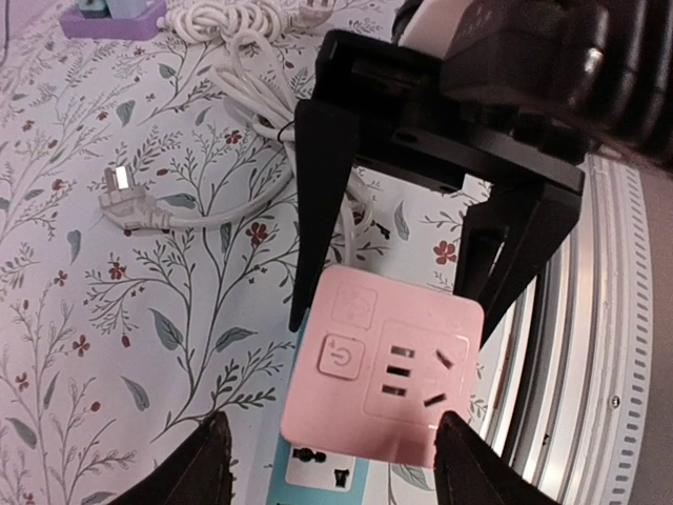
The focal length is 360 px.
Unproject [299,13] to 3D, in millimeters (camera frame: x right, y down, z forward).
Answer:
(-35, -243, 317)

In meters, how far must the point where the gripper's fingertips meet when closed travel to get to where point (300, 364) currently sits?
0.023

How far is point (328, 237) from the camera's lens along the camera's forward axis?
0.115m

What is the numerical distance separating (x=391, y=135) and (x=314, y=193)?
3.4 centimetres

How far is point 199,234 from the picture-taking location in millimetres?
235

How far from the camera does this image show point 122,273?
0.218 m

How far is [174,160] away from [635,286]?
1.379 feet

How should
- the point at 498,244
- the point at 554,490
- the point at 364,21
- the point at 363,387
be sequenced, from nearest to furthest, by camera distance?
the point at 363,387
the point at 498,244
the point at 554,490
the point at 364,21

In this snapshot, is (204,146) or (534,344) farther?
(204,146)

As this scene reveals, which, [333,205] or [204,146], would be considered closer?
[333,205]

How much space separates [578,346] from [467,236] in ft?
0.566

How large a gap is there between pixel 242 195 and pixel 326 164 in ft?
0.514

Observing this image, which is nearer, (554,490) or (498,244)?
(498,244)

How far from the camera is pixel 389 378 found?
0.344 feet

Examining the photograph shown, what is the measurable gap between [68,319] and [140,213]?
93mm

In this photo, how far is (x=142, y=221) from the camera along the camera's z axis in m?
0.218

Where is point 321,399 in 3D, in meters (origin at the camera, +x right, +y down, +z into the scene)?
(-0.003, 0.045, 0.100)

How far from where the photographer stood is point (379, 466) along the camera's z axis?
0.612ft

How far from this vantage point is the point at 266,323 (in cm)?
21.6

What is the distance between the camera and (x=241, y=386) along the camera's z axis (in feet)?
0.653

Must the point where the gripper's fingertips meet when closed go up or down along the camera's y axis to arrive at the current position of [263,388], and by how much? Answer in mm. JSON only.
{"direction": "down", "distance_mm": 31}

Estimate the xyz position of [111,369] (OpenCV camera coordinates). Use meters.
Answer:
(-0.142, 0.078, 0.192)

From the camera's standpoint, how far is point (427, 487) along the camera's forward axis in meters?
0.182

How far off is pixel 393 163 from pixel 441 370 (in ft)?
0.272

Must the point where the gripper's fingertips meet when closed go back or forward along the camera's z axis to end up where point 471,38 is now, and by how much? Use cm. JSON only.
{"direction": "back", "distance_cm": 4.7}

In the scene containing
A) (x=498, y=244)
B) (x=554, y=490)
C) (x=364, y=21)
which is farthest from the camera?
(x=364, y=21)

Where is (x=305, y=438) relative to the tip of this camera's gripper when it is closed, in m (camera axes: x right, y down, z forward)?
(-0.008, 0.004, 0.004)
